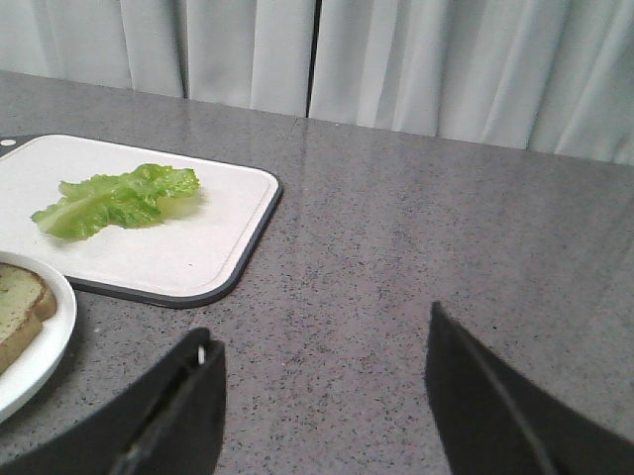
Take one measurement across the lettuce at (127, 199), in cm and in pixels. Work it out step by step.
Actual size ≈ 14.8 cm
Edge pixels: (33, 220), (199, 184)
Size in pixels = √((199 - 33)² + (220 - 184)²) = 170 px
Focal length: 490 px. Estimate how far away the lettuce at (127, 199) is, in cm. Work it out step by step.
Distance from the camera = focal length · actual size / size in pixels = 490 · 14.8 / 170 = 42.7 cm
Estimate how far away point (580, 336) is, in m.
0.40
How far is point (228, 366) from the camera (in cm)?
33.9
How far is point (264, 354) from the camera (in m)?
0.35
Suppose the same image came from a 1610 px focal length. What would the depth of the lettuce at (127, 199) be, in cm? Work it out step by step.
Distance from the camera = focal length · actual size / size in pixels = 1610 · 14.8 / 170 = 140.2 cm
